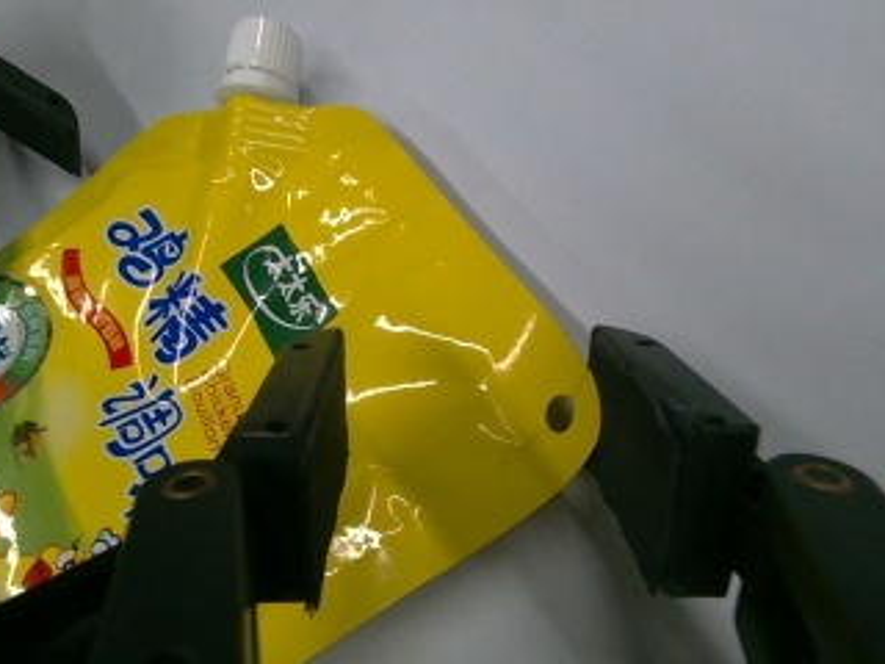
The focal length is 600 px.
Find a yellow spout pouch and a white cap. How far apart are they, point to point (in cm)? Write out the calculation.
Yellow spout pouch: at (261, 228), depth ≈ 15.3 cm
White cap: at (261, 70), depth ≈ 15.4 cm
Gap across the image ≈ 4.1 cm
Depth gap = 15.4 − 15.3 = 0.1 cm
Distance = √(gap across the image² + depth gap²) = √(4.1² + 0.1²) = 4.1 cm
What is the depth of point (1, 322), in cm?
16.3
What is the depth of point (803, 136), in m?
0.125
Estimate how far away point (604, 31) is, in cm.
15.0
